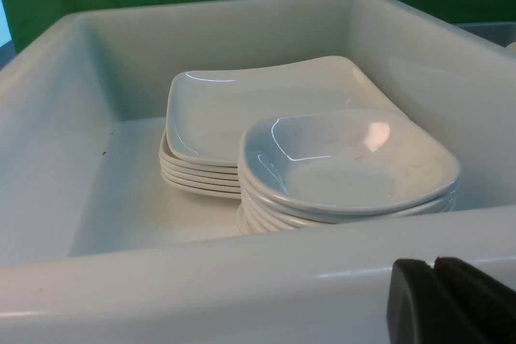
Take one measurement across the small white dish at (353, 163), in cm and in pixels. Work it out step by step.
True size: about 12.4 cm
Opposite edges: (239, 162), (457, 162)
Apparent size = 457 - 239 = 218 px
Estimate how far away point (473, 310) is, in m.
0.092
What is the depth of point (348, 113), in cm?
31.4
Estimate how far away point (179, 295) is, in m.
0.141
